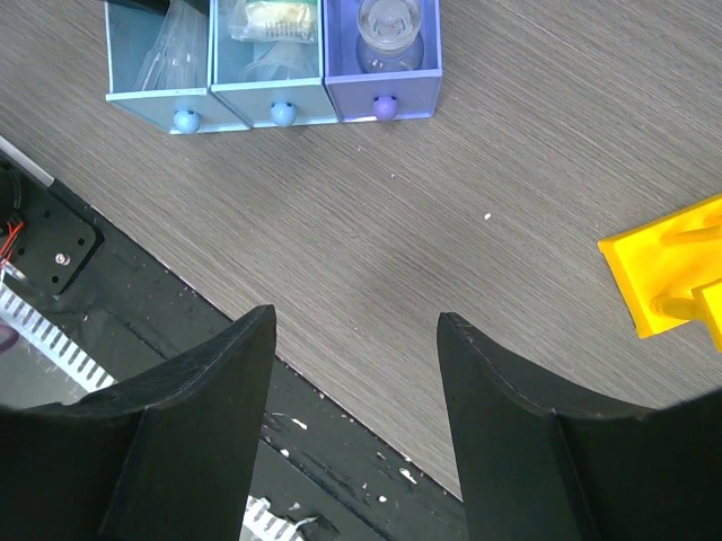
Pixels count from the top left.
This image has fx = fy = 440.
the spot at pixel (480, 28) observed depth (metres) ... 0.344
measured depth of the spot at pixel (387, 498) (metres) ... 0.349
